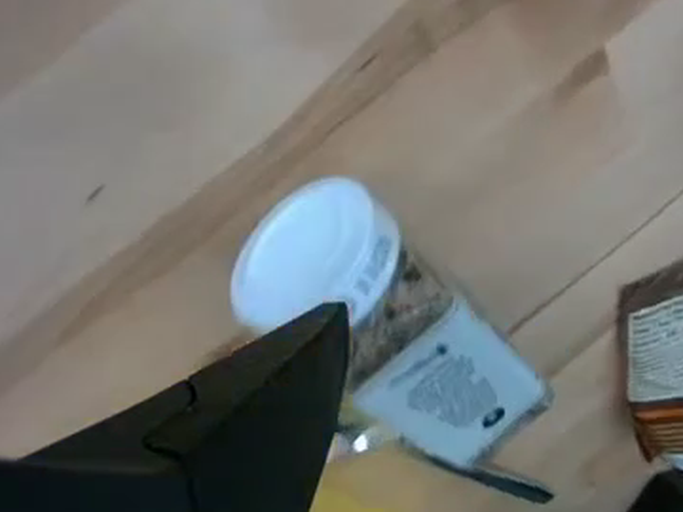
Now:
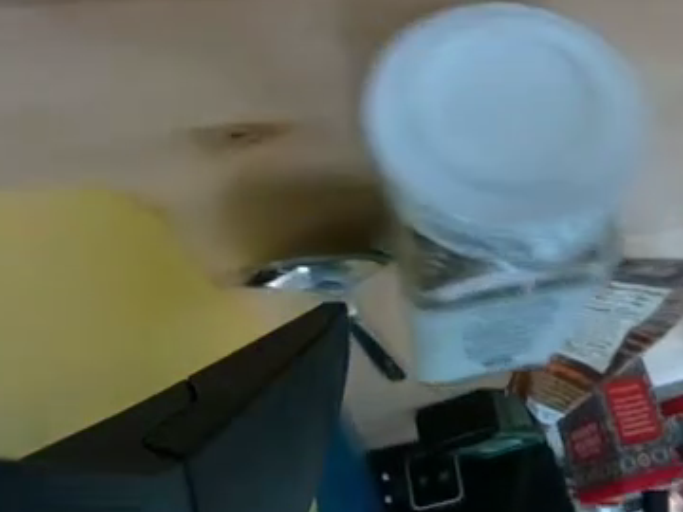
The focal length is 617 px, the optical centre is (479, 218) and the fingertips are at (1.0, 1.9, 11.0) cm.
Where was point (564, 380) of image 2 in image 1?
[679, 421]
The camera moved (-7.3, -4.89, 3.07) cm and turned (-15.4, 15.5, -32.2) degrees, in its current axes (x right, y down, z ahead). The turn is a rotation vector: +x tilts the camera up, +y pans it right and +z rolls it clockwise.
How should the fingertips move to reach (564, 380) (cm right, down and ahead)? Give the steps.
Same point in image 1: (679, 421)
Lens distortion: small
Without the rotation = (679, 421) rotated by (15.4, -15.5, 32.2) degrees = (424, 276)
Disparity in x = 424 − 564 = -140 px
Pixels from centre = 424 − 479 = -55 px
Depth = (focal length × move right − pixels from centre × move ahead) ÷ disparity = (617 × (-7.3) − (-55) × 3.07) ÷ (-140) = (-4504.1 − (-168.85)) ÷ (-140) = -4335.25 ÷ (-140) = 31.0 cm
Right of the camera = (x − centre x) × depth ÷ focal length = (564 − 479) × 31.0 ÷ 617 = 4.3 cm
Down from the camera = (y − centre y) × depth ÷ focal length = (380 − 218) × 31.0 ÷ 617 = 8.1 cm
From the fingertips = (right, down, depth) − fingertips = (4.3, 8.1, 31.0) − (1.0, 1.9, 11.0) = (3.3, 6.2, 20.0) cm
Between the fingers? no
